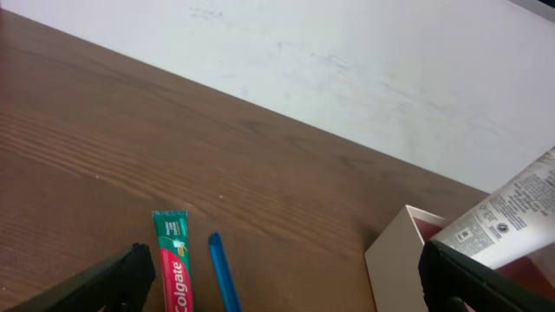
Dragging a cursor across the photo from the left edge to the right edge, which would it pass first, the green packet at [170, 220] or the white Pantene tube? the green packet
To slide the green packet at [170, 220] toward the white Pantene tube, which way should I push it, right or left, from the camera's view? right
